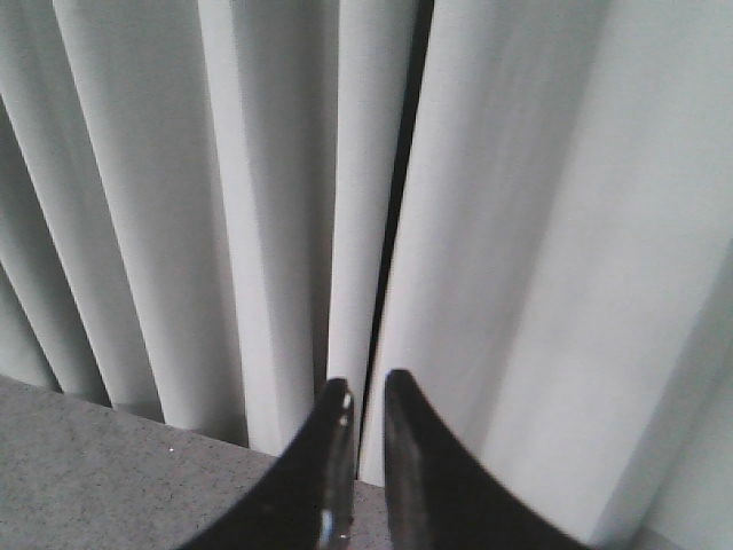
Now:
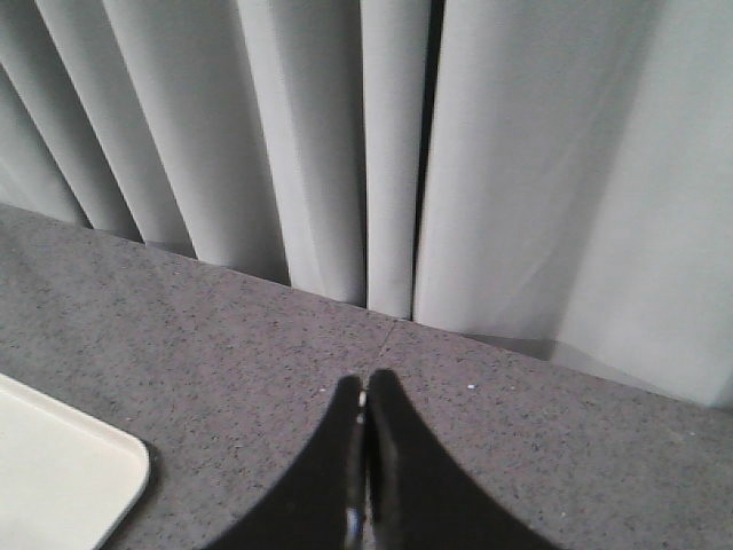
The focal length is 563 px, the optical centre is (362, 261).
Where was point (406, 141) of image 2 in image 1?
[359, 360]
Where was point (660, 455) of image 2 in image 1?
out of view
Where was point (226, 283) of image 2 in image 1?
[194, 448]
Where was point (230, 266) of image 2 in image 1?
[198, 430]
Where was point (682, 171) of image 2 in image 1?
[552, 389]
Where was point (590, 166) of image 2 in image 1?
[491, 377]
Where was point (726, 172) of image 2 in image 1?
[580, 395]
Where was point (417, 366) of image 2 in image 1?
[365, 524]
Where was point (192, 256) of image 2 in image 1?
[161, 420]
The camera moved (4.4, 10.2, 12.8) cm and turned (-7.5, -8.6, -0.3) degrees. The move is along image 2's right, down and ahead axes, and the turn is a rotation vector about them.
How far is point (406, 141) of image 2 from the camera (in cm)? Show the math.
Match in image 1: (359, 360)
Lens distortion: small
With the camera's turn undone = (359, 360) rotated by (7.5, 8.6, 0.3) degrees = (443, 286)
Parallax in y = 286 - 141 = 145 px
Pixels from centre = 286 - 261 = 25 px
Depth = (focal length * move down - pixels from centre * move ahead) / parallax = (563 * 10.2 - 25 * 12.8) / 145 = (5742.6 - 320) / 145 = 5422.6 / 145 = 37.4 cm
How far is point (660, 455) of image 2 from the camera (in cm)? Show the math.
Match in image 1: out of view, so can't triangulate
Depth by eye ~ 39.6 cm
